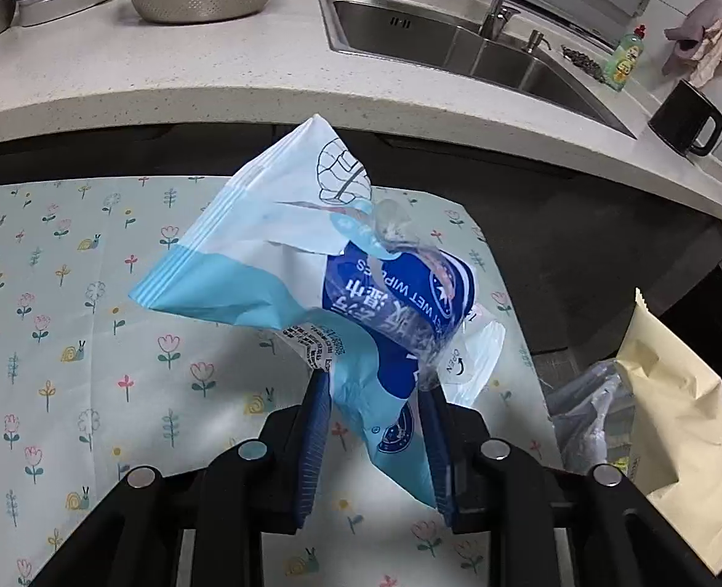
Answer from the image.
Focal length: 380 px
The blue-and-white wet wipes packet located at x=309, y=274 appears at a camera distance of 8.8 centimeters.
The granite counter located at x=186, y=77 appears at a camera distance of 28.9 centimeters.
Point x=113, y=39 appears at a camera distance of 32.8 centimeters.
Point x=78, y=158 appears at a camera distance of 29.7 centimeters.
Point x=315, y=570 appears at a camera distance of 16.5 centimeters.
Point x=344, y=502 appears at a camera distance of 19.2 centimeters.
